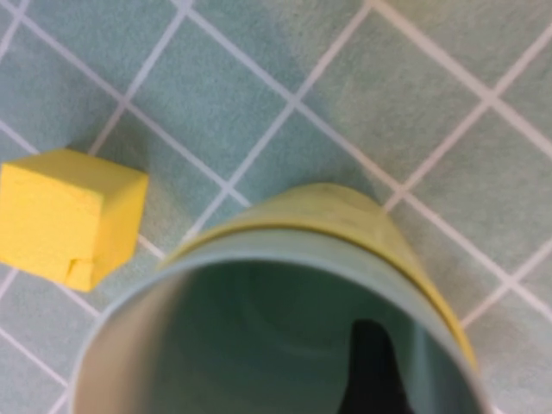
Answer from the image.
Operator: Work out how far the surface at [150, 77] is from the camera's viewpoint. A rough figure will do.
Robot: 19 centimeters
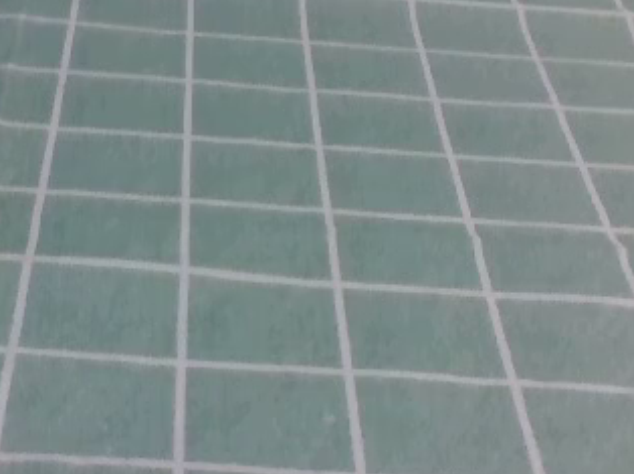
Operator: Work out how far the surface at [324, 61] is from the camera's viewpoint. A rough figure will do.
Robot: 50 centimeters
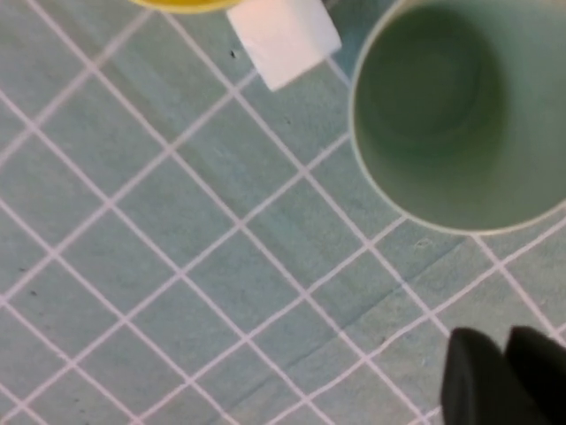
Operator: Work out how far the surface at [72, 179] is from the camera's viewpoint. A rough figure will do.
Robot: 25 centimeters
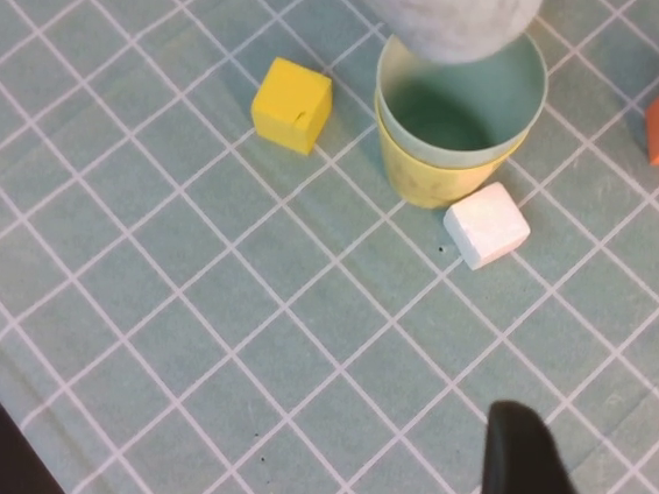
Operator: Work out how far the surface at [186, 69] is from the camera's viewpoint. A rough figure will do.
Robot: 45 centimeters
